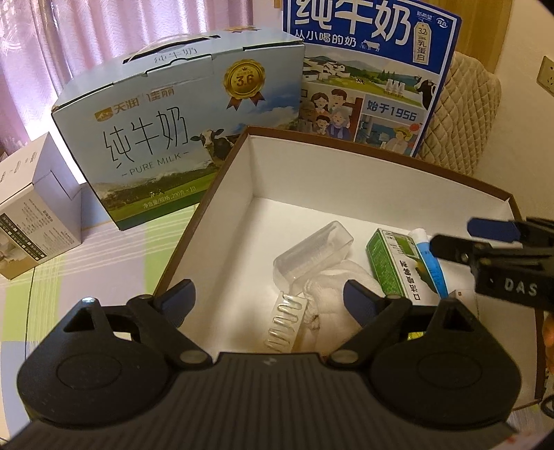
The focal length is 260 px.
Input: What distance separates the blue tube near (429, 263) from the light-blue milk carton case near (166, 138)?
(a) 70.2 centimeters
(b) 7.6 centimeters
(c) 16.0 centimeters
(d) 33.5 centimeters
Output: (d)
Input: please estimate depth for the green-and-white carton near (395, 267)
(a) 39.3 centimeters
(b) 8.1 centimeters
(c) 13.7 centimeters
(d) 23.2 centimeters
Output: (d)
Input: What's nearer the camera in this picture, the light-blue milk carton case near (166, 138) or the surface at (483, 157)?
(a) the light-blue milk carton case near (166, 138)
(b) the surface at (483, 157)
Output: (a)
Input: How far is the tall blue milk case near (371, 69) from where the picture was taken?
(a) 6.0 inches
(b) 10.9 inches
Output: (b)
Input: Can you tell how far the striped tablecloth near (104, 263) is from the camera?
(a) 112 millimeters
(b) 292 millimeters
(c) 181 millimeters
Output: (b)
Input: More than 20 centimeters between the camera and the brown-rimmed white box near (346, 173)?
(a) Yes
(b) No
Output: (a)
